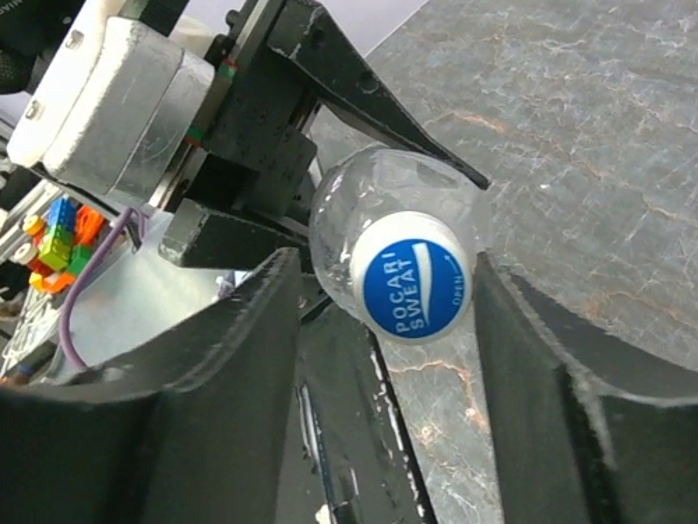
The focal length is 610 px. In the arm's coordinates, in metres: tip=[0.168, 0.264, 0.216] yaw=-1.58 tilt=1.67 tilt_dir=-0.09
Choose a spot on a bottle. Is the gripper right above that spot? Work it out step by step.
Bottle: at (402, 213)
Spot straight below the gripper: (387, 258)
Error right in the picture ≈ 0.005 m
Error up in the picture ≈ 0.014 m
Picture right, in the arm's axes = (cos(yaw), sin(yaw)) = (cos(-1.58), sin(-1.58)) = (-0.009, -1.000)
Picture up, in the arm's axes = (-sin(yaw), cos(yaw)) = (1.000, -0.009)
Move = error right * picture right + error up * picture up = 0.005 * (-0.009, -1.000) + 0.014 * (1.000, -0.009) = (0.014, -0.005) m
New position = tip + move = (0.168, 0.264) + (0.014, -0.005) = (0.182, 0.259) m
Distance to move = sqrt(0.014^2 + (-0.005)^2) = 0.015 m
Lined up (within 0.02 m)? 0.015 < 0.02, so yes
